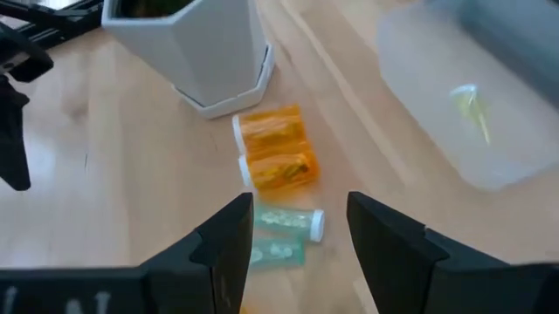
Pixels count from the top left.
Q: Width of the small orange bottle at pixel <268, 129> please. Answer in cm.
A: 3
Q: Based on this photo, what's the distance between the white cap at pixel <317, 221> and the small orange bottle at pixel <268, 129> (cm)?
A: 10
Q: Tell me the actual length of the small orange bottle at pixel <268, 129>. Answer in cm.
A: 7
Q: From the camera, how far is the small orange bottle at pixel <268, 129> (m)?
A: 0.27
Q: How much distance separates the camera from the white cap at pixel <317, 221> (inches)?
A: 9
